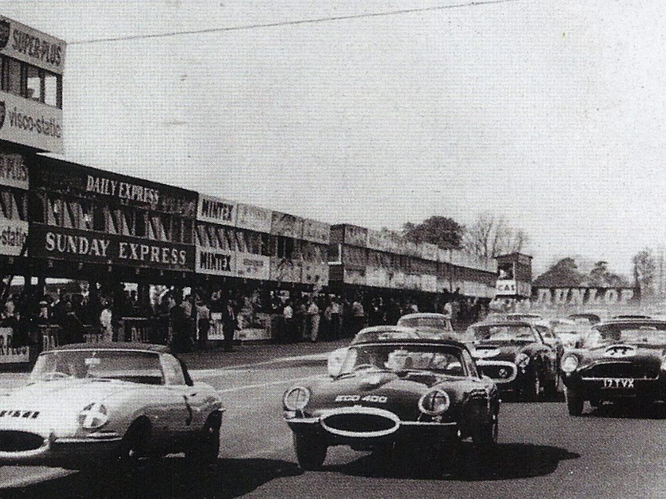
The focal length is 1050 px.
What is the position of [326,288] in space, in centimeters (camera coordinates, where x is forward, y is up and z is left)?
(4873, -179, 31)

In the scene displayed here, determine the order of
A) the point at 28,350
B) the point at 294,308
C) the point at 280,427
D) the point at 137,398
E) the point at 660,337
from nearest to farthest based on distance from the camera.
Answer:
the point at 137,398 < the point at 280,427 < the point at 660,337 < the point at 28,350 < the point at 294,308

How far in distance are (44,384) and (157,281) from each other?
25105mm

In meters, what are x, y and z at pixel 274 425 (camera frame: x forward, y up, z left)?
(13.41, -2.26, 0.75)

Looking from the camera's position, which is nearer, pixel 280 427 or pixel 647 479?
pixel 647 479

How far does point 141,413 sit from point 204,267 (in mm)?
26732

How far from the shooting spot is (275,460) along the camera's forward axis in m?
10.2

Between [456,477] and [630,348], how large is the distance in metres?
6.46

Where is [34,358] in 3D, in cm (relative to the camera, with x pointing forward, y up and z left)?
(2366, -249, 677)

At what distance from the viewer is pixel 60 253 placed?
1047 inches

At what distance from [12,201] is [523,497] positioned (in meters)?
19.5

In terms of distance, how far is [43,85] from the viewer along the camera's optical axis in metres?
27.7

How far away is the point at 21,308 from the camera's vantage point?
77.1 feet

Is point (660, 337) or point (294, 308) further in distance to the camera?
point (294, 308)

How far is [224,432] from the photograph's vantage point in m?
12.7

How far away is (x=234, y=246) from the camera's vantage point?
123 ft

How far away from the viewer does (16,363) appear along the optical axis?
23.0 metres

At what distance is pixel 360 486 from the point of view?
867 centimetres

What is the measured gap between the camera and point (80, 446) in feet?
25.3

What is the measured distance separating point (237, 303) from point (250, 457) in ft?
84.9

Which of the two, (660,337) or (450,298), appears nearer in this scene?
(660,337)

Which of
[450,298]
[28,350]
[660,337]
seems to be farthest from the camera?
[450,298]

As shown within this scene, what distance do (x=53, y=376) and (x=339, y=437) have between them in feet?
8.36
